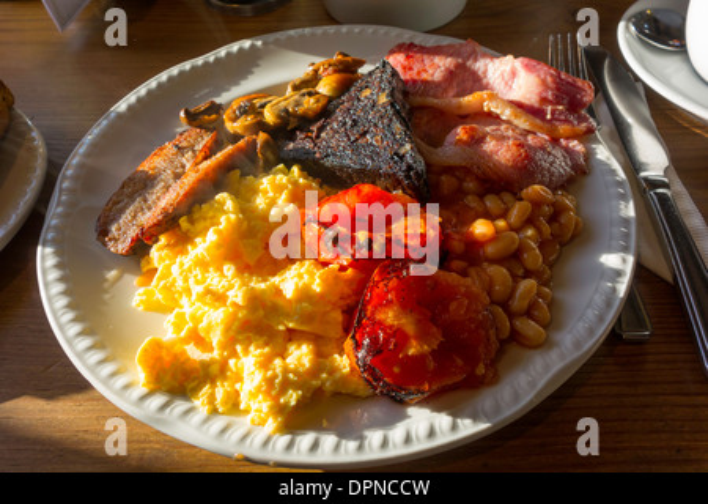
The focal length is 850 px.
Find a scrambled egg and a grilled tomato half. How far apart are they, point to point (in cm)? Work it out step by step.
Scrambled egg: pixel (247, 307), depth ~ 35.4 cm
Grilled tomato half: pixel (422, 333), depth ~ 33.6 cm
Offset across the image ~ 7.2 cm
Depth offset = 35.4 - 33.6 = 1.8 cm
Straight-line distance = sqrt(offset across the image**2 + depth offset**2) = sqrt(7.2**2 + 1.8**2) = 7.4 cm
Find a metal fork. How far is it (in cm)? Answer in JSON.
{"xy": [576, 65], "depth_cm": 48.5}
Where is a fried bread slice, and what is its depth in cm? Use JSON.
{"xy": [364, 139], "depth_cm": 41.3}
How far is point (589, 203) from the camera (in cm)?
40.1
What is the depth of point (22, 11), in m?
0.597
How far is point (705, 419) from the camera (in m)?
0.348
